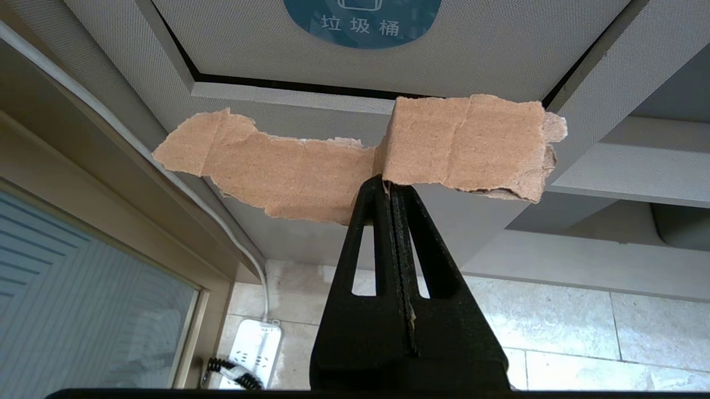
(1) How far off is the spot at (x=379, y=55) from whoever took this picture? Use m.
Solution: Approx. 0.245 meters
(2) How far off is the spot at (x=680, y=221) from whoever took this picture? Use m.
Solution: Approx. 0.715 meters
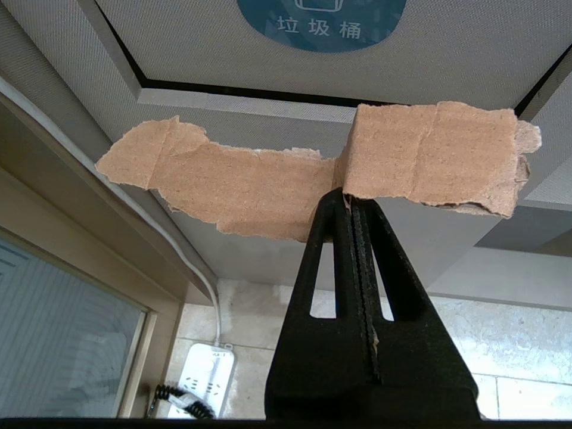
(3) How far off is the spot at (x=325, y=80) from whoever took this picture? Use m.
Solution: Approx. 0.264 meters
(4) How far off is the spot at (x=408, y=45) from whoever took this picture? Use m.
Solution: Approx. 0.228 meters
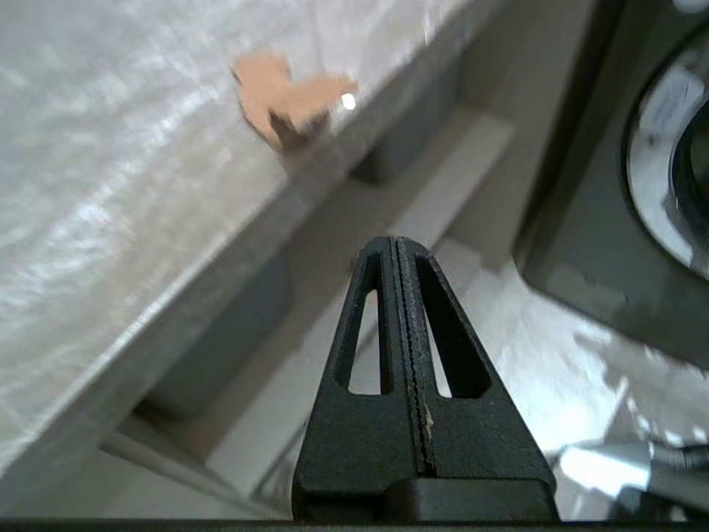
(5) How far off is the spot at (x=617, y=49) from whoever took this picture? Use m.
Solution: Approx. 0.604 meters
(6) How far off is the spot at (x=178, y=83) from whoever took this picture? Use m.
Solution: Approx. 0.300 meters
